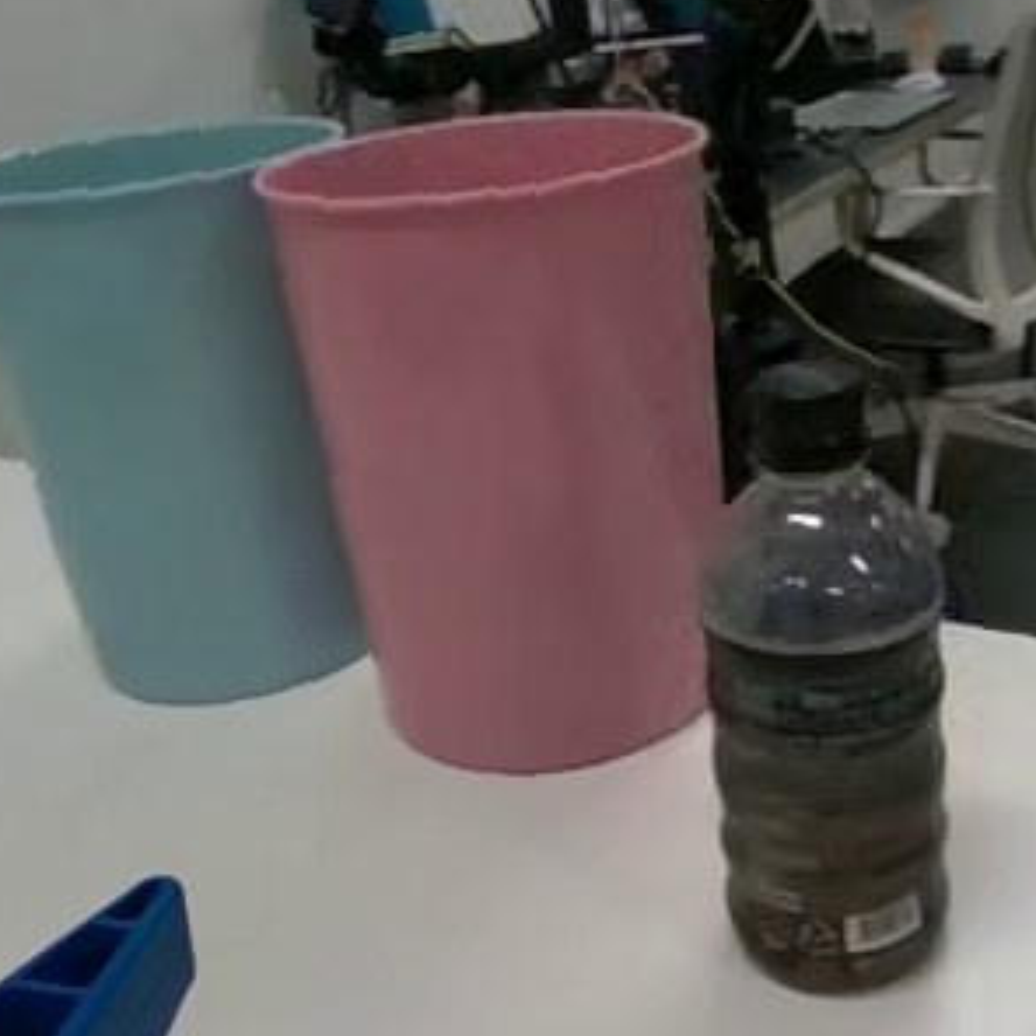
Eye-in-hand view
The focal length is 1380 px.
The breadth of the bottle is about 0.065 m.
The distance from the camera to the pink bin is 0.460 m.
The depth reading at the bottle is 0.361 m.
